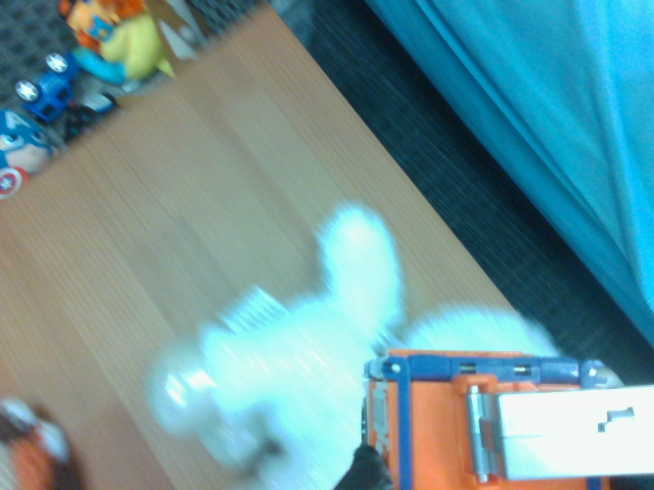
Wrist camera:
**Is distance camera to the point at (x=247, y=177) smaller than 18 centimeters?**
no

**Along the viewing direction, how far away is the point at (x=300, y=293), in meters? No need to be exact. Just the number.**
0.42

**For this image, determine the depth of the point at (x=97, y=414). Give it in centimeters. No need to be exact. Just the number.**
40

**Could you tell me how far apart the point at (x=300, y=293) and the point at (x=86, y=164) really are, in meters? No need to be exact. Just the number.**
0.18

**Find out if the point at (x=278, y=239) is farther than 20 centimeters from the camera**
yes

